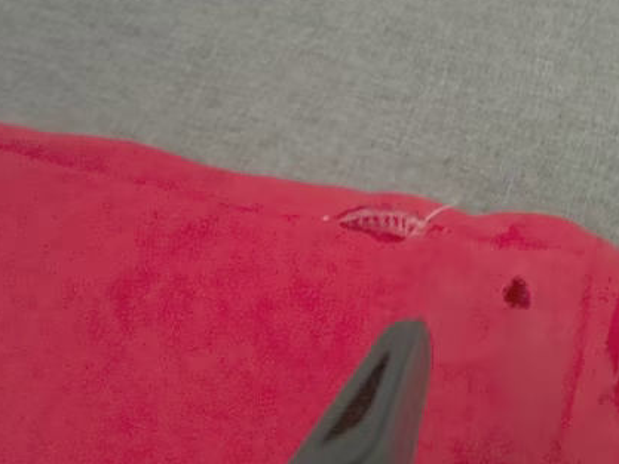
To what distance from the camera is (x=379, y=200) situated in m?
0.200

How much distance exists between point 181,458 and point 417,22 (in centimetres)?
14.3

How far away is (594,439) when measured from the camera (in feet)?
0.512

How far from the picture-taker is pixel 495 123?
0.696ft

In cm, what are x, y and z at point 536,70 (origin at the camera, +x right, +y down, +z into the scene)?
(6.9, -5.1, 22.1)

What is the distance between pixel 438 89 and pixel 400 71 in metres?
0.013

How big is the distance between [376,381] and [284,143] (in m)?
0.131

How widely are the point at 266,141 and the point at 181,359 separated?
0.209 feet

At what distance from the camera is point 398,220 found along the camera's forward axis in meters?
0.195

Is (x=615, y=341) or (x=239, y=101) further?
(x=239, y=101)

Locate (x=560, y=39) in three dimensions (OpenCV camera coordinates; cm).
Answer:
(7.8, -6.3, 22.6)

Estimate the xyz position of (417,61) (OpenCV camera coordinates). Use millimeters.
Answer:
(32, -53, 227)

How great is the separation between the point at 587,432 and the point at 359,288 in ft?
0.216

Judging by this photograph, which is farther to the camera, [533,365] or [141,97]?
[141,97]

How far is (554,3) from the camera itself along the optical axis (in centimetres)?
23.4

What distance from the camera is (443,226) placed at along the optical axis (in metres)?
0.190

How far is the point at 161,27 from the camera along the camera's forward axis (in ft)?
0.804

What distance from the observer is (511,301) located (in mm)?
173

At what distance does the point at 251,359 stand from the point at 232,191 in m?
0.047

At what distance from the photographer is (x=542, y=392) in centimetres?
16.1
